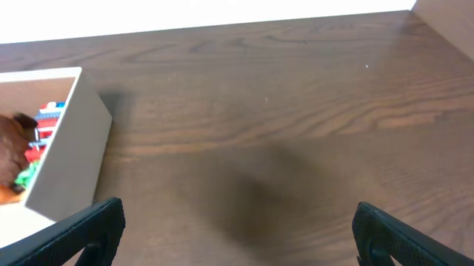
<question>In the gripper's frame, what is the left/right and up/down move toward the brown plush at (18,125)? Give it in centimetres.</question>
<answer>left 29.3 cm, down 5.4 cm</answer>
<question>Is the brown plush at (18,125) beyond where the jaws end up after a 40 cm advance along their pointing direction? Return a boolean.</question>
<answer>false</answer>
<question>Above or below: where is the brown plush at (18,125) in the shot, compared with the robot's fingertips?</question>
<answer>above</answer>
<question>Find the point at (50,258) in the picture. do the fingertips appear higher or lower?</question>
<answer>higher</answer>
